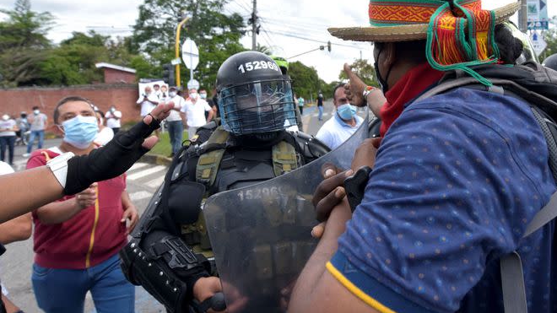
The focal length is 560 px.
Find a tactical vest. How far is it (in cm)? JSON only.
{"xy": [209, 177], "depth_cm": 191.0}
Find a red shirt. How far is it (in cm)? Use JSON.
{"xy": [82, 227], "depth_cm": 221.9}
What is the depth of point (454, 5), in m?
1.149
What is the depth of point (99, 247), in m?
2.240
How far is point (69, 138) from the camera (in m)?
2.366
